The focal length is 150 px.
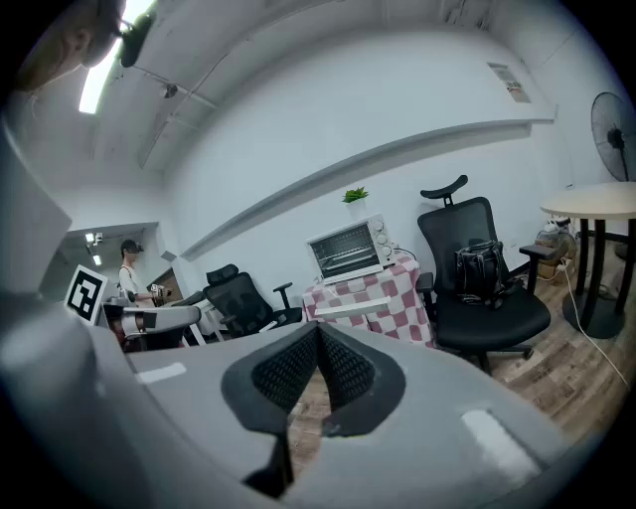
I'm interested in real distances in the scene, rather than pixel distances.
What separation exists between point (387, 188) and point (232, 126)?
181.3cm

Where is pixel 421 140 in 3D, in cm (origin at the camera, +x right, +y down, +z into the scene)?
(85.1, -90.8, 91.3)

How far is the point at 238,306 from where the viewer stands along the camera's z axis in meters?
1.312

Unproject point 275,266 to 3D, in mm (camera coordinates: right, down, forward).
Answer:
(-437, 158, 1535)

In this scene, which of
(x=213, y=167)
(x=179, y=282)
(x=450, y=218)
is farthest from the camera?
(x=179, y=282)

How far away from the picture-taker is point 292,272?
148.8cm

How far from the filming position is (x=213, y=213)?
5.032 ft

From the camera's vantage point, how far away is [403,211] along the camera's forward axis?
109.6 centimetres

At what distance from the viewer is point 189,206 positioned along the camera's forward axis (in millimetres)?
1690

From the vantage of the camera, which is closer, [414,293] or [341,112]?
[414,293]

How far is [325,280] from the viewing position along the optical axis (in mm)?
815

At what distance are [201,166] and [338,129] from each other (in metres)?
1.778

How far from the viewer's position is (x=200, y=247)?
1.911m

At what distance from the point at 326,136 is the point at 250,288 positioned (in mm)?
1600

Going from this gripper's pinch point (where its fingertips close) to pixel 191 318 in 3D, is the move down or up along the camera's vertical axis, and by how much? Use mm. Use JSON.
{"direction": "down", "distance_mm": 28}

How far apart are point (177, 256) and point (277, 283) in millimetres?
1973

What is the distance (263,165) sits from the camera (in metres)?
1.240

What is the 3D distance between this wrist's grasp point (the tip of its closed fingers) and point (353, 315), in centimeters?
54.9

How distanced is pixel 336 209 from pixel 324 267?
2.091 feet

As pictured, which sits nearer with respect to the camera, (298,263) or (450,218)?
(450,218)

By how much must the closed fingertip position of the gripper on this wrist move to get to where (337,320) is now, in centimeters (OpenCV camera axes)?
(11.2, 31.1, 64.4)

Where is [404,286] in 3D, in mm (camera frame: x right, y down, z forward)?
(399, 159, 620)

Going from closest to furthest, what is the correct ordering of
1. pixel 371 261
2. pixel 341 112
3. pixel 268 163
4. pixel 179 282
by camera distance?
pixel 371 261 → pixel 341 112 → pixel 268 163 → pixel 179 282

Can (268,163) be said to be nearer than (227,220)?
Yes

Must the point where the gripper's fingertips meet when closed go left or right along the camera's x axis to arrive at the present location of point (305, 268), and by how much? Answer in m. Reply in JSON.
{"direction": "left", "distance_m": 0.109}

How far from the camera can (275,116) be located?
1.125 meters

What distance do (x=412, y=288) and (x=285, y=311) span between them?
108.6 cm
